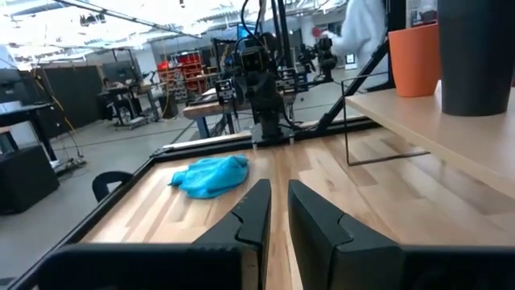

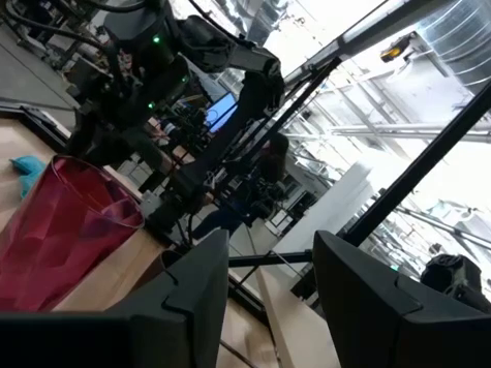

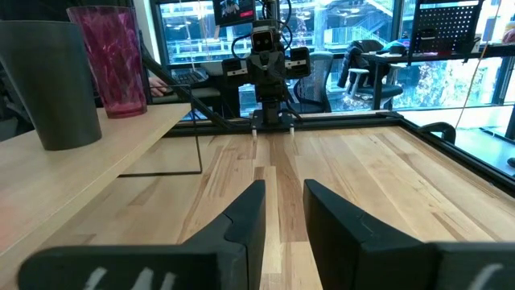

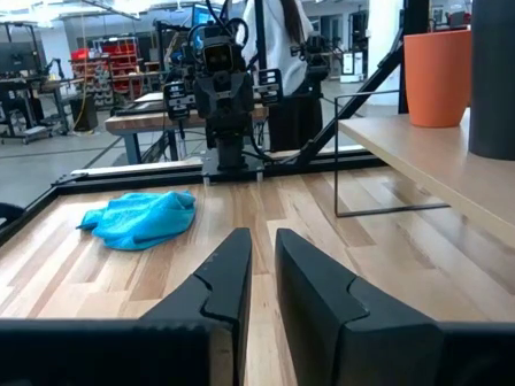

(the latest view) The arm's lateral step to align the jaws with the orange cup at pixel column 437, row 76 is 20.8 cm to the right.
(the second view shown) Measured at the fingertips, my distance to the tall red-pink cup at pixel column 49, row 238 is 20.7 cm.
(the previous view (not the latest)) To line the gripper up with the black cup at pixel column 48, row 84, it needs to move 22.4 cm to the left.
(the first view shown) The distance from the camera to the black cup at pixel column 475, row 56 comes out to 26.9 cm.
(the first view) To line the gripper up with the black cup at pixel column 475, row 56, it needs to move 21.5 cm to the right.
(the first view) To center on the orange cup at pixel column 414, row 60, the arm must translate right.
